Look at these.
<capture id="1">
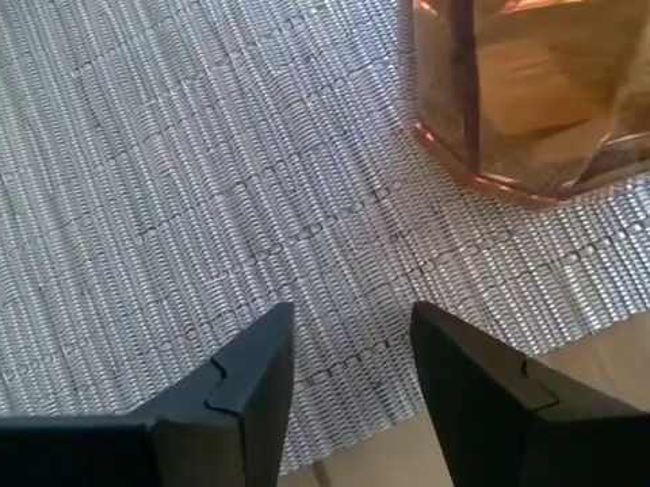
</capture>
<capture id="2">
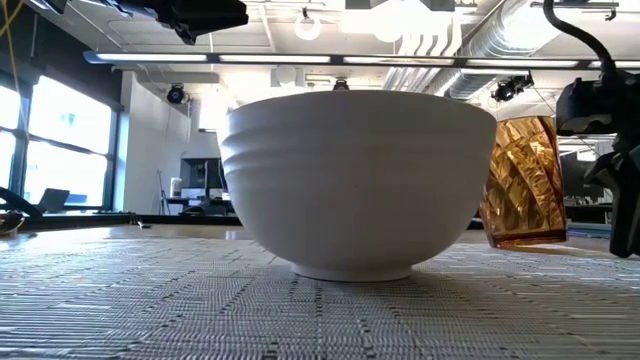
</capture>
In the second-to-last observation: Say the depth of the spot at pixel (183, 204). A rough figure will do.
119 mm
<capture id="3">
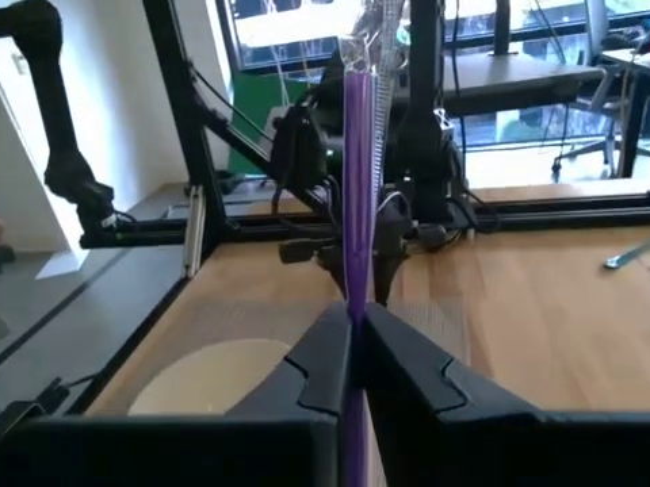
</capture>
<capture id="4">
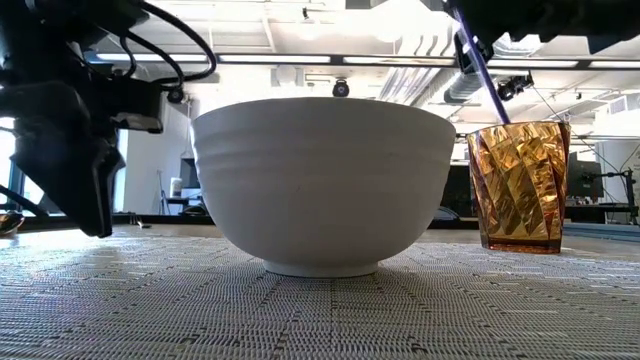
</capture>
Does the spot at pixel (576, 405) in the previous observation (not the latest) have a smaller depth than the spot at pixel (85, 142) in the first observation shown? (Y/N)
N
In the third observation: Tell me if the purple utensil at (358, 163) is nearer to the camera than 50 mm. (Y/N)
N
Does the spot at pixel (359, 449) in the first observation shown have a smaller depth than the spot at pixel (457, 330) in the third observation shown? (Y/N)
Y
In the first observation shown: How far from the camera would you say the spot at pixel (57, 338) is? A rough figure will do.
121 mm
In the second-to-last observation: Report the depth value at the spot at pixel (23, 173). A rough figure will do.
2657 mm
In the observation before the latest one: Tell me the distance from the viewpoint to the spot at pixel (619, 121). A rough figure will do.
2730 mm
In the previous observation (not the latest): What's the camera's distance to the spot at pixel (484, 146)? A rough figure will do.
3425 mm
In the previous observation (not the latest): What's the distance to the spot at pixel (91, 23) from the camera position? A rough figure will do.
2995 mm
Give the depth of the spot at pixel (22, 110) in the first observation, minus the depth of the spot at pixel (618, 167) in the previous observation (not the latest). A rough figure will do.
-2593 mm
